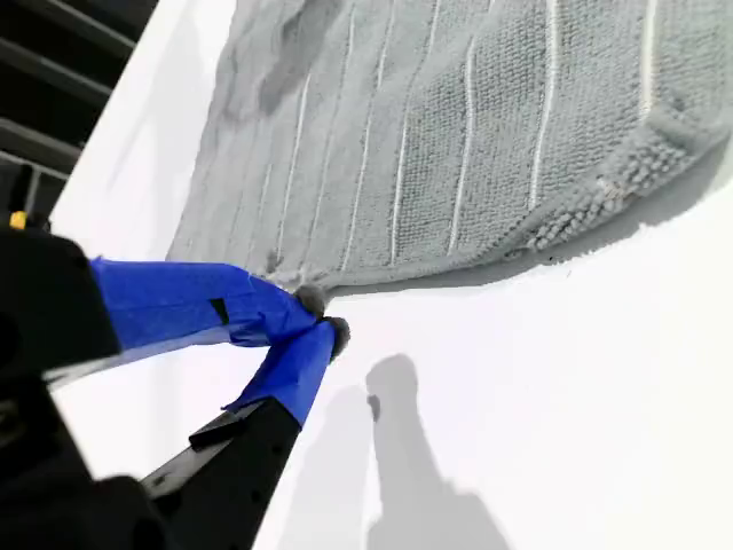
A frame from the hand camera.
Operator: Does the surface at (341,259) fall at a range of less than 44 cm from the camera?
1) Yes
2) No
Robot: 1
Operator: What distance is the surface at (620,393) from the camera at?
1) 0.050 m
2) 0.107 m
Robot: 2
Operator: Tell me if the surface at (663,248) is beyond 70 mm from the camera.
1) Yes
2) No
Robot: 1
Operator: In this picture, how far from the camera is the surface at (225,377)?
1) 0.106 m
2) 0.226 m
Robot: 2
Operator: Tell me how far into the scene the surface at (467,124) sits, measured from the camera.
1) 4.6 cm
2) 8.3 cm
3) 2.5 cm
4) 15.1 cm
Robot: 4
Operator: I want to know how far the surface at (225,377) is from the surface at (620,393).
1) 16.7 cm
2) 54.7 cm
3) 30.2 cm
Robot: 1
